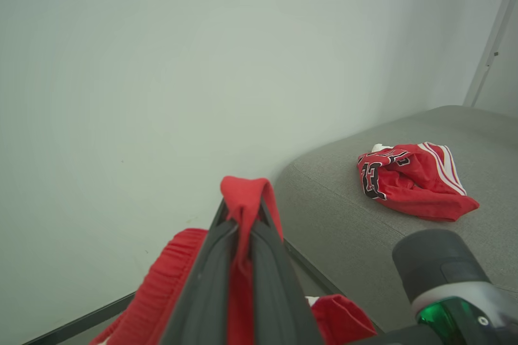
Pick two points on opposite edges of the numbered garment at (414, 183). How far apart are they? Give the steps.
Real size ≈ 18.3 cm
Edge pixels: (363, 188), (459, 180)
Size in pixels = √((459 − 363)² + (188 − 180)²) = 96 px
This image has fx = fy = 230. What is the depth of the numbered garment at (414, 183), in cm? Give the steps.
Depth = focal length × real size / size in pixels = 230 × 18.3 / 96 = 43.8 cm
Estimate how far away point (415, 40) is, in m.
0.747
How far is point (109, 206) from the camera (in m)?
0.483
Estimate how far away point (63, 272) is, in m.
0.489
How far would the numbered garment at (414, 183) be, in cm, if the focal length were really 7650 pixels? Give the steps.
Depth = focal length × real size / size in pixels = 7650 × 18.3 / 96 = 1458.3 cm
